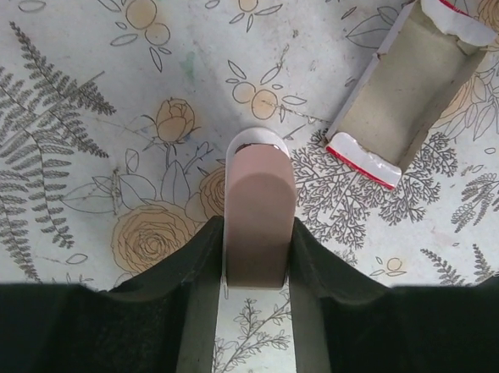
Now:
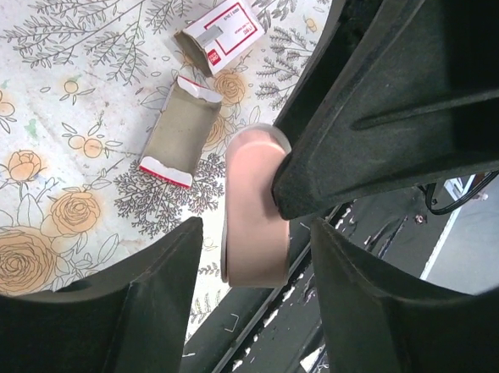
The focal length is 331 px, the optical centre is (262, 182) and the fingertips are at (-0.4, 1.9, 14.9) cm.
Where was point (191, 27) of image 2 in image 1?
out of view
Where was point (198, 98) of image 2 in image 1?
[446, 34]
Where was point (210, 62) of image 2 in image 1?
out of view
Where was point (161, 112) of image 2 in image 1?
[378, 55]
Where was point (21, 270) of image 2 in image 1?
[160, 254]
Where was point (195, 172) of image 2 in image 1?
[407, 165]
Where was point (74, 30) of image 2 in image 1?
out of view
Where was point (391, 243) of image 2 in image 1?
out of view
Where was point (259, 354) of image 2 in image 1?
out of view
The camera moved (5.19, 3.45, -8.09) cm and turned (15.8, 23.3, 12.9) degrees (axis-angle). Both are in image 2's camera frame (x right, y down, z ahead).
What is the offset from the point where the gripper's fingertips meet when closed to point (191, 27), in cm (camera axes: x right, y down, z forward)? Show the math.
Same point in image 1: out of view, so can't triangulate
Estimated depth ≈ 24.3 cm
Right of the camera = (x - centre x) · depth / focal length = (191 - 262) · 24.3 / 331 = -5.2 cm
Down from the camera = (y - centre y) · depth / focal length = (27 - 182) · 24.3 / 331 = -11.4 cm
From the fingertips = (right, down, depth) - fingertips = (-5.2, -11.4, 24.3) - (-0.4, 1.9, 14.9) = (-4.8, -13.3, 9.4) cm
If I closed now, would that point be between the fingertips? no
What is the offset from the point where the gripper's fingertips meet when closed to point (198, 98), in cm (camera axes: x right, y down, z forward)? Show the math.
Same point in image 1: (446, 34)
Lens distortion: small
Without the rotation = (446, 34) rotated by (-15.8, -23.3, -12.9) degrees = (267, 127)
Parallax in x = 267 - 198 = 69 px
Pixels from centre = 267 - 262 = 5 px
Depth = (focal length · move right - pixels from centre · move ahead) / parallax = (331 · 5.19 - 5 · (-8.09)) / 69 = (1717.89 - (-40.45)) / 69 = 1758.34 / 69 = 25.5 cm
Right of the camera = (x - centre x) · depth / focal length = (198 - 262) · 25.5 / 331 = -4.9 cm
Down from the camera = (y - centre y) · depth / focal length = (98 - 182) · 25.5 / 331 = -6.5 cm
From the fingertips = (right, down, depth) - fingertips = (-4.9, -6.5, 25.5) - (-0.4, 1.9, 14.9) = (-4.5, -8.4, 10.6) cm
If I closed now, would that point be between the fingertips? no
